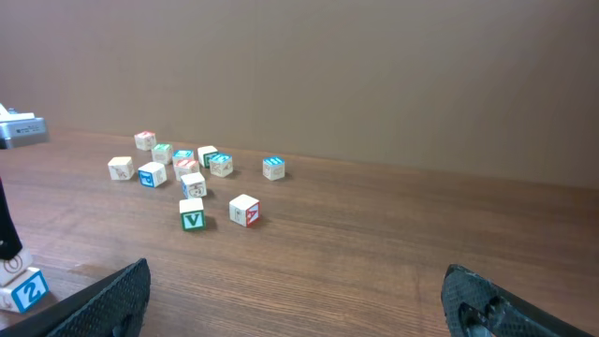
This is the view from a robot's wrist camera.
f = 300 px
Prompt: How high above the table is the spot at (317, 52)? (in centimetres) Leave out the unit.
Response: 20.0

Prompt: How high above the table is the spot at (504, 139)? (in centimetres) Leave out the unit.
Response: 7.6

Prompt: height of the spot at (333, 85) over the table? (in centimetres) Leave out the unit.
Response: 14.5

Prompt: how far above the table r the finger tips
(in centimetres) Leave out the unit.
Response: 18.2

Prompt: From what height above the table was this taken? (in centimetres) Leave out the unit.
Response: 25.6

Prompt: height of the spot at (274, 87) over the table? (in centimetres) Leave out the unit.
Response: 13.2

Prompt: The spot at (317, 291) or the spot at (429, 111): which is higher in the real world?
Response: spot at (429, 111)

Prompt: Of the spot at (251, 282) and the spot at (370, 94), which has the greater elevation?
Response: spot at (370, 94)

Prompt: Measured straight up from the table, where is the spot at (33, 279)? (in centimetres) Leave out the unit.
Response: 2.5

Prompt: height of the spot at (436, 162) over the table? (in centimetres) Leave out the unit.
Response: 1.6

